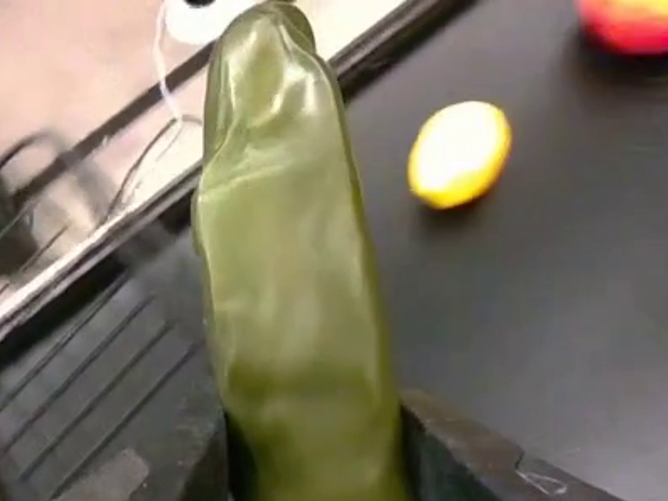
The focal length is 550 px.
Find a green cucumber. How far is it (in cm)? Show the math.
Position in the image: (297, 304)
Edges: (207, 323), (378, 296)
Apparent span = √((378 − 207)² + (323 − 296)²) = 173 px
True span ≈ 2.8 cm
Distance from the camera = focal length × true span ÷ apparent span = 550 × 2.8 ÷ 173 = 8.9 cm
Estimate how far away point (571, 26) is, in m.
0.375
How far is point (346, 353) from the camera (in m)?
0.085
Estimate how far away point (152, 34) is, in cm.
175.1
